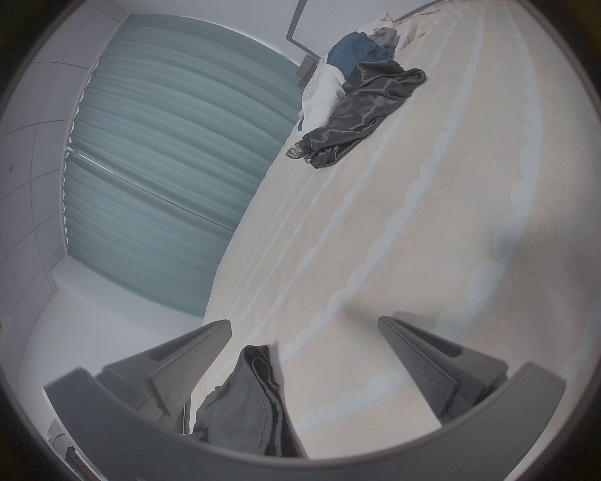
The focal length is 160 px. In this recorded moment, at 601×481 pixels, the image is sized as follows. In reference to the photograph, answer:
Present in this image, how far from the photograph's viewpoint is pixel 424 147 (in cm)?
11.4

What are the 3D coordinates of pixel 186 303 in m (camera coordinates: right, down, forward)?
(-1.626, 0.885, 1.932)

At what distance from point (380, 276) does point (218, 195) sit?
1629 millimetres

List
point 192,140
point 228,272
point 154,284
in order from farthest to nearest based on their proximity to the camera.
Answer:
point 154,284, point 192,140, point 228,272

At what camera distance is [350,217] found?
0.171 meters

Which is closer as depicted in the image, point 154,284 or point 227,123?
point 227,123

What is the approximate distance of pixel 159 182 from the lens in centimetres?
119.2

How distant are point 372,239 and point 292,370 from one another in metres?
0.157

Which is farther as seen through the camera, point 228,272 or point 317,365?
point 228,272

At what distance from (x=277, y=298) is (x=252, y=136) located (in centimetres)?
148.3

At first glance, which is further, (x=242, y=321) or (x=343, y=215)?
(x=242, y=321)

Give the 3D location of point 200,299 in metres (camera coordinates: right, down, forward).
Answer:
(-1.387, 0.811, 1.966)

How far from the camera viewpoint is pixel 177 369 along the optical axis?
4.1 cm

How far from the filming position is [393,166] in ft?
0.466

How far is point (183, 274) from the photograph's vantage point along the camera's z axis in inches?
67.56

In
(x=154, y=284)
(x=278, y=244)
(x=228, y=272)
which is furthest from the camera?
(x=154, y=284)

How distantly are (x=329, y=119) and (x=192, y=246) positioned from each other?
6.085 feet

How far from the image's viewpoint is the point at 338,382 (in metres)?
0.099

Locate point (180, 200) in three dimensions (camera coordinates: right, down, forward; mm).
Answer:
(-1167, -395, 1340)

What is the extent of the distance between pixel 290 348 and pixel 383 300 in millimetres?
121

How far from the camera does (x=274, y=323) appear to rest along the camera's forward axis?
0.699ft

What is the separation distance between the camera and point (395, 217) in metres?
0.122

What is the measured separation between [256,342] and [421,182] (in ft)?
0.992
